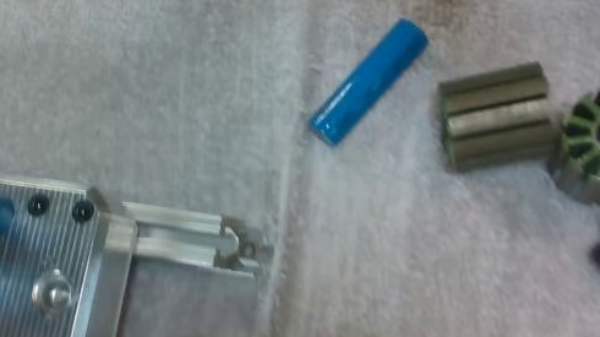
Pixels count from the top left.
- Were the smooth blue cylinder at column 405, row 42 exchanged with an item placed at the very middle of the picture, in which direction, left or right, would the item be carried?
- Right
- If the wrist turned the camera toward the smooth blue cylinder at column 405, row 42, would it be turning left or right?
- Right
